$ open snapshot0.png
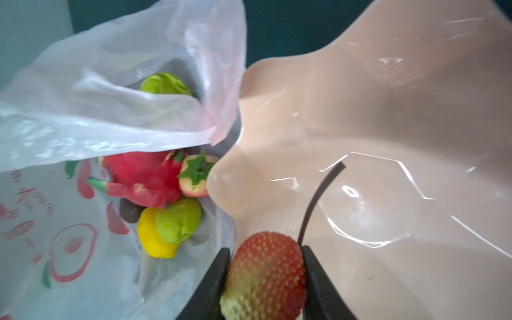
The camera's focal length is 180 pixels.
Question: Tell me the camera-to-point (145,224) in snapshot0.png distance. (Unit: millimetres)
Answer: 275

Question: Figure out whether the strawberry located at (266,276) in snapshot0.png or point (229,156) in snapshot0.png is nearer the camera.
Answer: strawberry located at (266,276) in snapshot0.png

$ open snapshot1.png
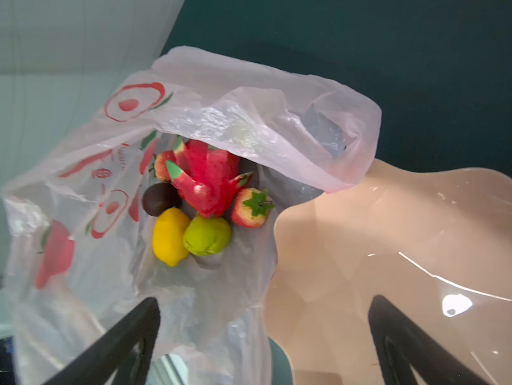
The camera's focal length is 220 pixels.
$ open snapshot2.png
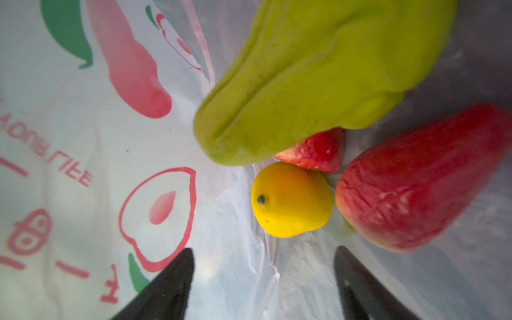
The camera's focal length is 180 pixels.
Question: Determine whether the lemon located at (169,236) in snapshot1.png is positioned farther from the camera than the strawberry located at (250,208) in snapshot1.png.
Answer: Yes.

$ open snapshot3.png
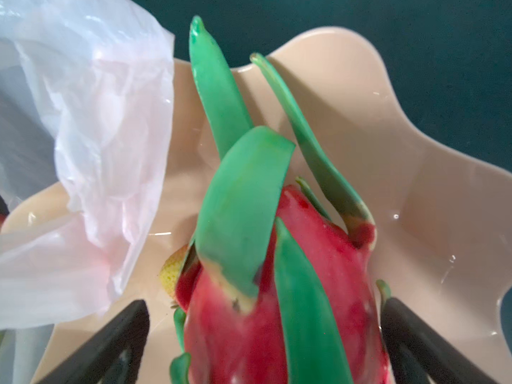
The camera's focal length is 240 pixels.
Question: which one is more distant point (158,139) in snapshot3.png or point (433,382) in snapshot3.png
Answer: point (158,139) in snapshot3.png

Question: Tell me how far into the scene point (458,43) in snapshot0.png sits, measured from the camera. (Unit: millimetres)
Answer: 91

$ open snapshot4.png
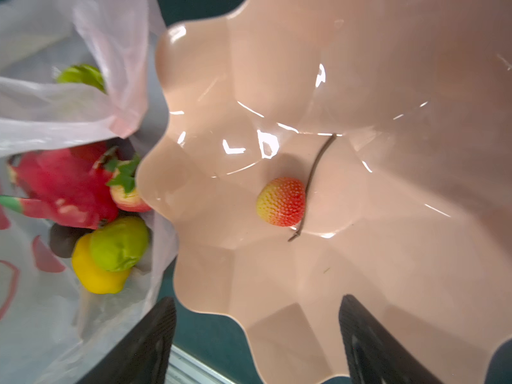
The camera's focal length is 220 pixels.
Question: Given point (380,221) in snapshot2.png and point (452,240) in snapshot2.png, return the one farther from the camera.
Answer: point (452,240) in snapshot2.png

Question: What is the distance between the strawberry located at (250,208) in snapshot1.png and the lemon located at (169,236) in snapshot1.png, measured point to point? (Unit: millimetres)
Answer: 152

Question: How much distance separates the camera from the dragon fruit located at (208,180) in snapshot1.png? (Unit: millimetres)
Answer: 285

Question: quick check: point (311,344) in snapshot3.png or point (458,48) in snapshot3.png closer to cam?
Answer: point (311,344) in snapshot3.png

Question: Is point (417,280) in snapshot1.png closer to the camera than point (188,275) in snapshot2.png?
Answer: No.

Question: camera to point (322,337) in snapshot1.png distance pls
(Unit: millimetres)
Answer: 235

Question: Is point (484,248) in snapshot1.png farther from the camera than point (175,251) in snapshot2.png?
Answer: No.

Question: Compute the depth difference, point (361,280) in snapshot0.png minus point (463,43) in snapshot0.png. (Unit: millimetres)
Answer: 66

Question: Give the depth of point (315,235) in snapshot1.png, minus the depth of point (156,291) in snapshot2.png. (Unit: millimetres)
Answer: 182

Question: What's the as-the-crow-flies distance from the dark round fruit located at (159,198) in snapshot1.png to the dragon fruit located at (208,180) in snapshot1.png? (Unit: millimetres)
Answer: 133

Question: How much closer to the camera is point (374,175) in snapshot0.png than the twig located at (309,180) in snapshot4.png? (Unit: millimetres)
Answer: 30

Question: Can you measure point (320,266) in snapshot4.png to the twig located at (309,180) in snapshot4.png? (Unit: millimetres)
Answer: 67

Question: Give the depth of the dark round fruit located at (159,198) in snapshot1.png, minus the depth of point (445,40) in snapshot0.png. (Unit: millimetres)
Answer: 276

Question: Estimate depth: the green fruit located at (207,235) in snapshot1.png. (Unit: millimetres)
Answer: 304

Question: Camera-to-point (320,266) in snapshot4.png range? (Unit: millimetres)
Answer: 180

